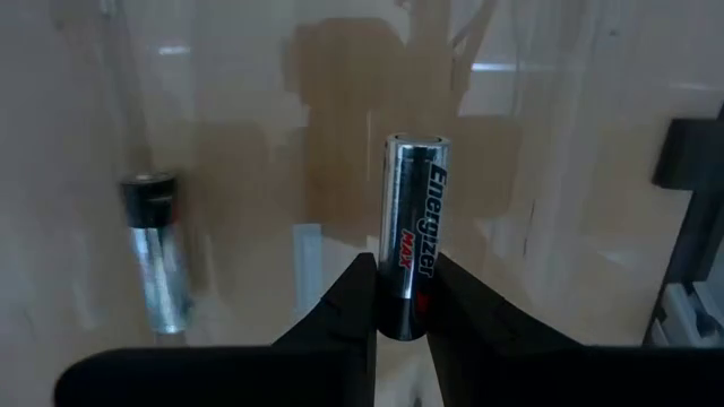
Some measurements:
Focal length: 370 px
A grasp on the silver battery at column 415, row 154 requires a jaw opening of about 1.2 centimetres.
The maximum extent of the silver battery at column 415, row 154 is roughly 3.6 centimetres.
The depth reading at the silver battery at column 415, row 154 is 7.6 centimetres.
